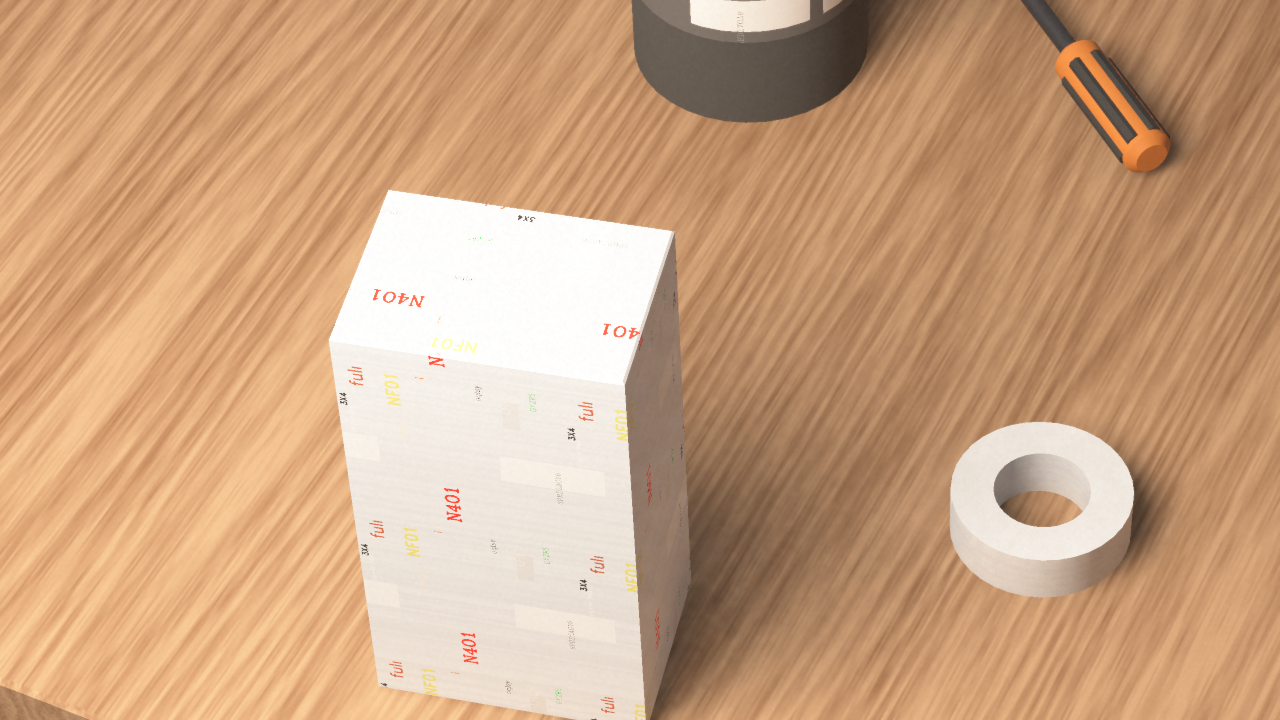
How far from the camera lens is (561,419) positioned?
1.139m

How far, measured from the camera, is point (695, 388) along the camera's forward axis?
4.406ft

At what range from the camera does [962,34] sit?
145.9 centimetres

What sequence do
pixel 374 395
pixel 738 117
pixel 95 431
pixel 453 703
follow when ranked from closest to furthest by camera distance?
pixel 374 395
pixel 453 703
pixel 95 431
pixel 738 117

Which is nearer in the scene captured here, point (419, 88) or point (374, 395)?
point (374, 395)

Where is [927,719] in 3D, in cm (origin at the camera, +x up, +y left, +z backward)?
(-11.5, -9.2, -124.3)

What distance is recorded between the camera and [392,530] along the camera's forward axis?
119.8 centimetres

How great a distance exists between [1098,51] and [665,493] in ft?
0.999

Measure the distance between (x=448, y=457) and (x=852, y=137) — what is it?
31.2 centimetres

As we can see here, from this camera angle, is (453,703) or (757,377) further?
(757,377)

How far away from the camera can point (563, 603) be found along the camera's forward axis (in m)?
1.204

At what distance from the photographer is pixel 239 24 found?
58.20 inches

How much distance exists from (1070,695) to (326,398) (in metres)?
0.282

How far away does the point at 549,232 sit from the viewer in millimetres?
1164

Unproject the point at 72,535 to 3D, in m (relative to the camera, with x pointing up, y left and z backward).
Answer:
(-0.059, 0.191, -1.309)

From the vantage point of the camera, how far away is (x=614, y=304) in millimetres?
1143

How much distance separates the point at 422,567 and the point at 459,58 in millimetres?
309
